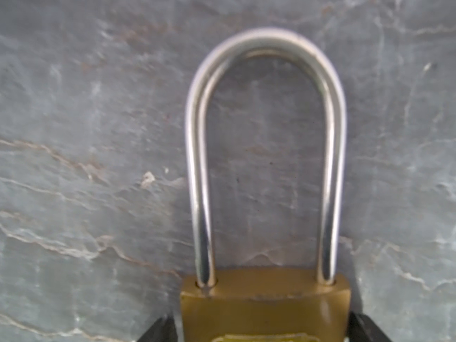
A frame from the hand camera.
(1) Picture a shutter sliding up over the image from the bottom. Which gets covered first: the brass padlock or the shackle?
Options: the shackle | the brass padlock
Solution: the brass padlock
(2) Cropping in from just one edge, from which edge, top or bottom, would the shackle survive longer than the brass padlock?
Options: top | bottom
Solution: bottom
